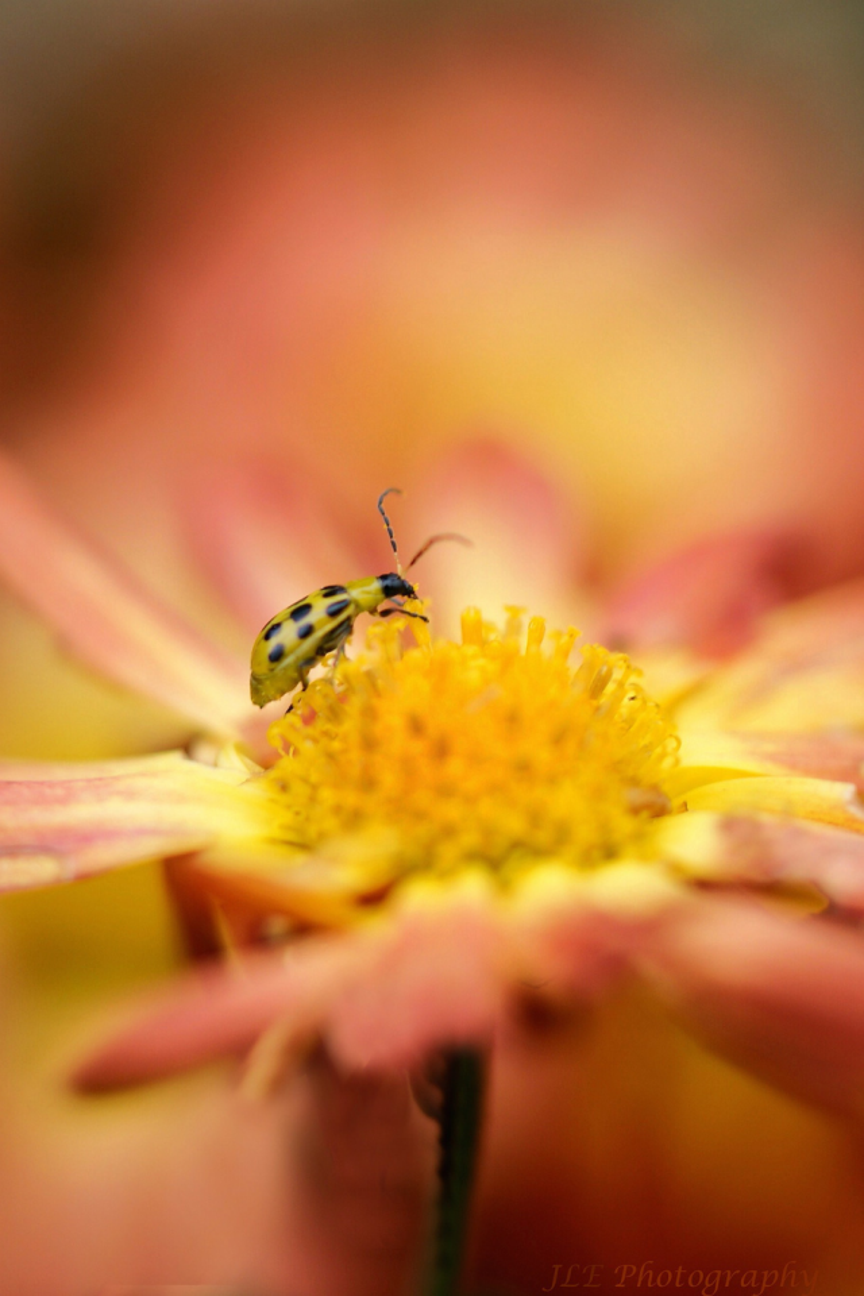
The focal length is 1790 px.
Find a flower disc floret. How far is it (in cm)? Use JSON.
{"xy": [473, 755], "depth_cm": 9.4}
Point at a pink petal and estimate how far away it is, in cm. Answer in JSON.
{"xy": [327, 999], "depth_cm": 7.6}
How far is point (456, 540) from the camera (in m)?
0.124
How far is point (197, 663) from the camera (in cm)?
11.4
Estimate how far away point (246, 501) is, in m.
0.124
